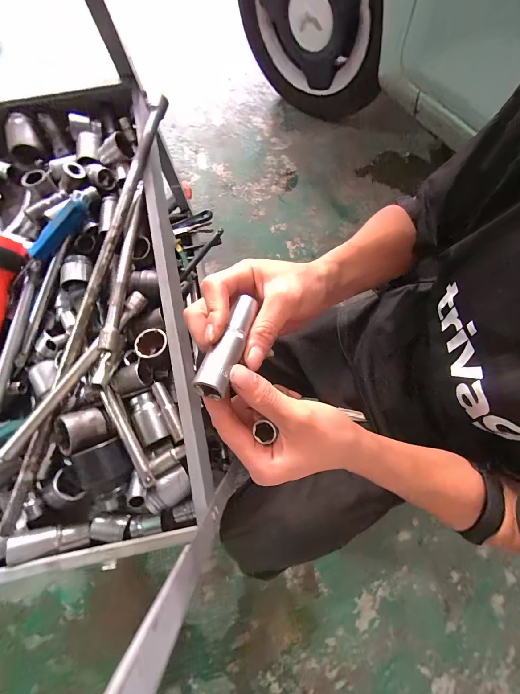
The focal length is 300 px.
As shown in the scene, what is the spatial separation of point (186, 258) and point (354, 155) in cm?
70.7

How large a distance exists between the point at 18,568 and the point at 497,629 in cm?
102.6

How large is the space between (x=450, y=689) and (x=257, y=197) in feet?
4.613

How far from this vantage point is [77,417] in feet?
1.162

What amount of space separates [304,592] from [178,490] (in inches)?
24.00

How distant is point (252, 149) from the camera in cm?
103.1

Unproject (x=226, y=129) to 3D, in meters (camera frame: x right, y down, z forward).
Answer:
(-0.111, -0.742, 1.035)

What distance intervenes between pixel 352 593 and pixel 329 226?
1.028 meters

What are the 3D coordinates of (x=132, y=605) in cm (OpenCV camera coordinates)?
(-35.0, 71.7, 81.6)

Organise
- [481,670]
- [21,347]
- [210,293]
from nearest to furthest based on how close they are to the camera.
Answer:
[210,293]
[21,347]
[481,670]

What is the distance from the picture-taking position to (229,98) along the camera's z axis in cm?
112.9

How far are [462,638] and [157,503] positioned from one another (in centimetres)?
88.2

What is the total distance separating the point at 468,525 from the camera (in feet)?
0.900

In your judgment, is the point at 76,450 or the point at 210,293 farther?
the point at 76,450

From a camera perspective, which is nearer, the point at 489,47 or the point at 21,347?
the point at 21,347

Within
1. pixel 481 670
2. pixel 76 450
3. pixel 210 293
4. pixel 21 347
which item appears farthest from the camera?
pixel 481 670

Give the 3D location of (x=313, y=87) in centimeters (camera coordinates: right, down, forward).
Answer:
(17.0, -80.9, 93.8)

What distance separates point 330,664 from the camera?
0.689 metres

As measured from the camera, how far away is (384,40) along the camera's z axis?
2.114 ft

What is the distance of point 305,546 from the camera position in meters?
0.482

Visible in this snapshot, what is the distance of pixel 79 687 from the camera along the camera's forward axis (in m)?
0.677

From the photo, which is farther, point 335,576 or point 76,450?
point 335,576

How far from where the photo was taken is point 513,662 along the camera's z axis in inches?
26.88
